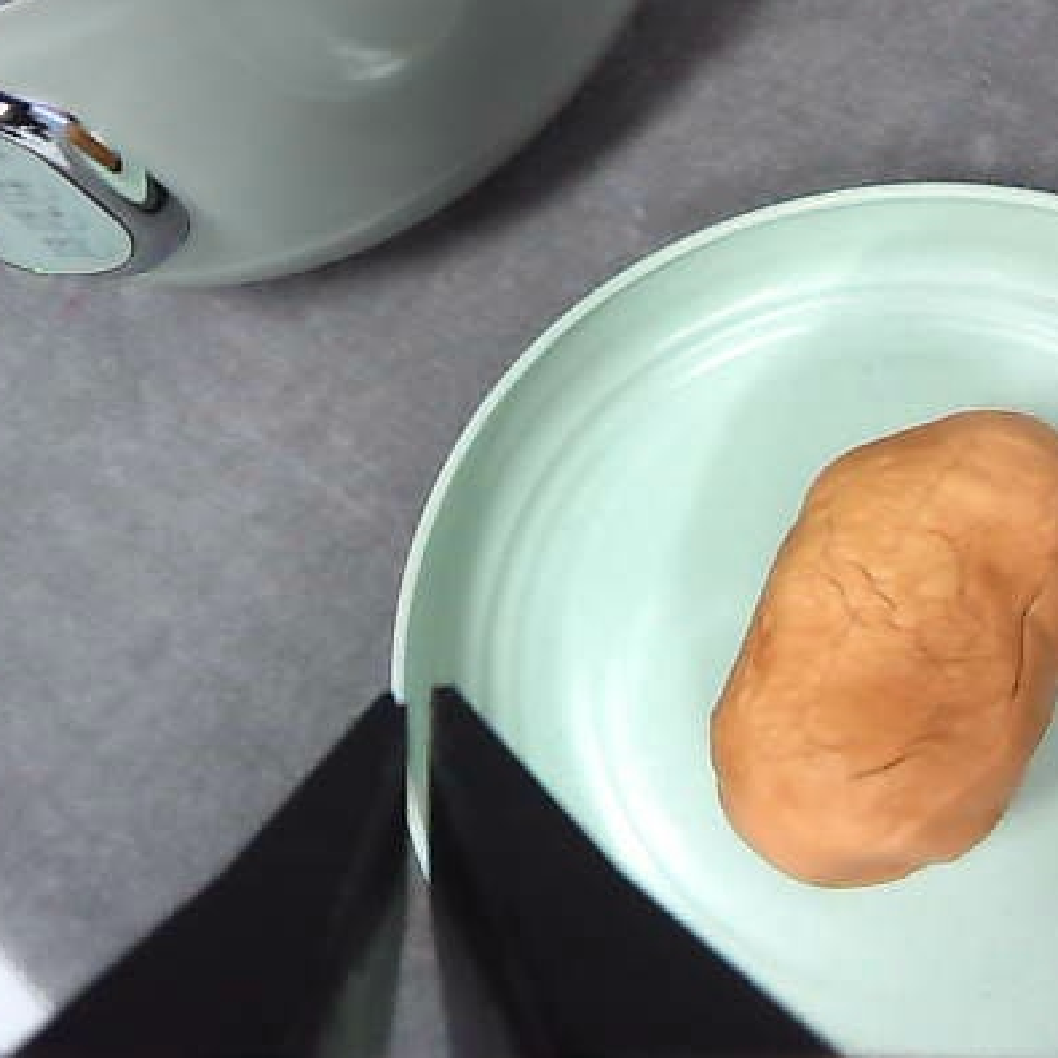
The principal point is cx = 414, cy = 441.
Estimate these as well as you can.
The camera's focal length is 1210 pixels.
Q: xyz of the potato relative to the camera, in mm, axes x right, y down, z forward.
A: [81, 33, 198]
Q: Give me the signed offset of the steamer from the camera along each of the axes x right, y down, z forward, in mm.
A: [-20, -78, 237]
